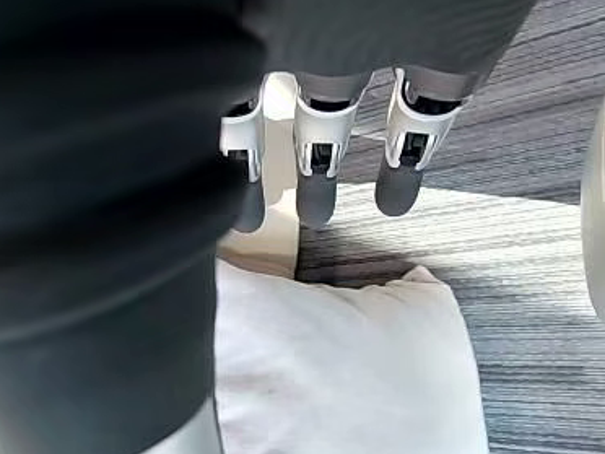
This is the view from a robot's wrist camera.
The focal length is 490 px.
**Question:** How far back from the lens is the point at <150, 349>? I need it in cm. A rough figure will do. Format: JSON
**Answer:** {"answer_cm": 6}

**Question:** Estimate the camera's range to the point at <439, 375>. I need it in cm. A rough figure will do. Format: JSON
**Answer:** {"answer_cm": 45}

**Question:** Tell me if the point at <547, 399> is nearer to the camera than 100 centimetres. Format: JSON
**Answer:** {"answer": true}

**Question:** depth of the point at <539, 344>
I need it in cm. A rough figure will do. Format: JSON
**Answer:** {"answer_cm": 56}

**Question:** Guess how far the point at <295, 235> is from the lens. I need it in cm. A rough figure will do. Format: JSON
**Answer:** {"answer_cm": 64}

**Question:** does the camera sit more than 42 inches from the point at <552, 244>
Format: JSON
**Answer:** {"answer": false}

